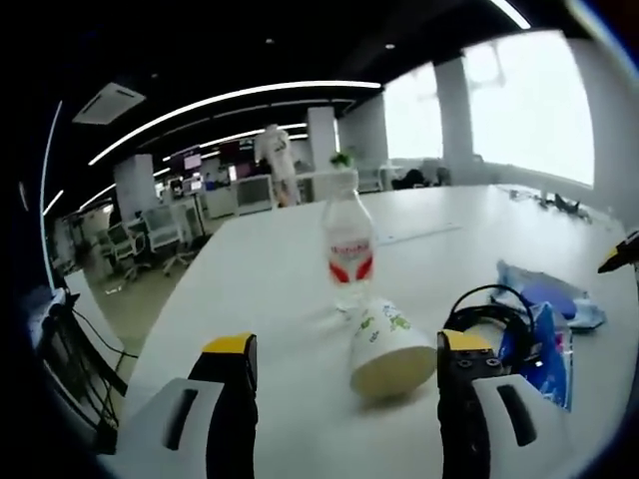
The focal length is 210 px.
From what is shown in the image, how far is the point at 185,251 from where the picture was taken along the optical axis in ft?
7.944

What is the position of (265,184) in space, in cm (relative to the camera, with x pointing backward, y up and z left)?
(-205.2, 64.9, 79.4)

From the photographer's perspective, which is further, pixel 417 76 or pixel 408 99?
pixel 408 99

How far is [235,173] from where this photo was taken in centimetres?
274.4

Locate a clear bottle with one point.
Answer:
(348,243)

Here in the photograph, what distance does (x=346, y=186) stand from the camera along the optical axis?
0.199 meters

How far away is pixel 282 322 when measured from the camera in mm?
262

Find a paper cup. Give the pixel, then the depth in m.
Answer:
[389, 351], 0.131 m

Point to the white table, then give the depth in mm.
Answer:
[281,300], 306 mm

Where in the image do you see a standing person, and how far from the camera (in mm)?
(275, 150), 2253 mm

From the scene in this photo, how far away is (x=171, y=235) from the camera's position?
1.963m

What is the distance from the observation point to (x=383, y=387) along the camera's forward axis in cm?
13.9

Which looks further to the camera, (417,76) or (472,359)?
(417,76)

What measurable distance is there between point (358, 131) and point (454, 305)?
5754mm

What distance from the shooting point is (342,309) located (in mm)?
243

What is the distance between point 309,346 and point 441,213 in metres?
0.620

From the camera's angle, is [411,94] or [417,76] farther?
[411,94]

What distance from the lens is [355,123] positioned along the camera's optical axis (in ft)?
16.760

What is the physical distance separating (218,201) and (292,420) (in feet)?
16.383

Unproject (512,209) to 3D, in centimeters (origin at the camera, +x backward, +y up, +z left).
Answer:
(-66.5, 15.6, -72.3)

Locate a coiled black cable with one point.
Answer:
(489, 311)

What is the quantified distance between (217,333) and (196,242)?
3329mm
